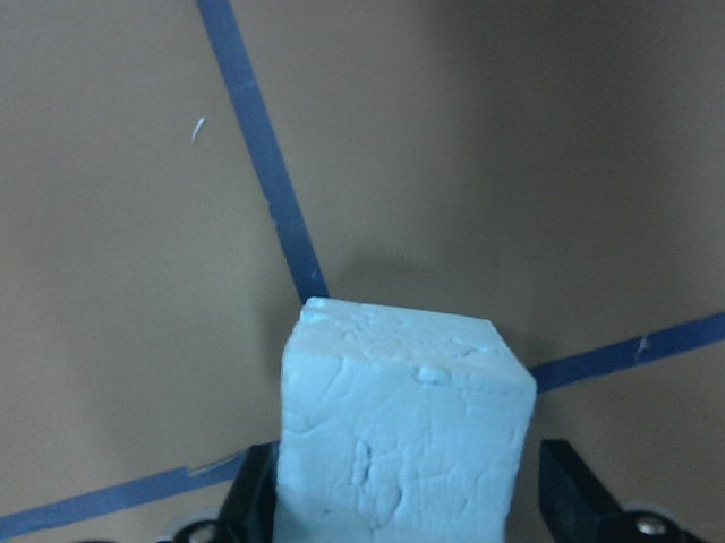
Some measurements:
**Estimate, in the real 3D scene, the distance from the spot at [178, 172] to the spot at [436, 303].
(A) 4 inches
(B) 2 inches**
(A)

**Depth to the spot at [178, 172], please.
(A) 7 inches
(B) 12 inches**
(A)

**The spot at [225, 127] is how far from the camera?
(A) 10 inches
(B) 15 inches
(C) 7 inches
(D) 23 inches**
(C)

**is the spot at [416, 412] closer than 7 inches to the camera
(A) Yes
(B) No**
(A)

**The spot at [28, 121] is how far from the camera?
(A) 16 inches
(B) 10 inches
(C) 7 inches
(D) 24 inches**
(C)

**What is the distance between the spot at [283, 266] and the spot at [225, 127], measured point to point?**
2 inches

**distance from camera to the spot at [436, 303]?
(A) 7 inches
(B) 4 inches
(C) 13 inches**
(A)

